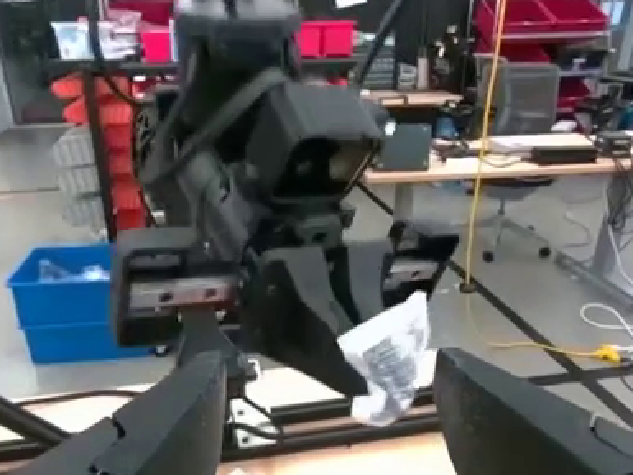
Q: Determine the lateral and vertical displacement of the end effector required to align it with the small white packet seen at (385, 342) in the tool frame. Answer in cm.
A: 3.0 centimetres to the right / 3.6 centimetres down
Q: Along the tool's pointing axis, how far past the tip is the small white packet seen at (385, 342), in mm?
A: around 82 millimetres
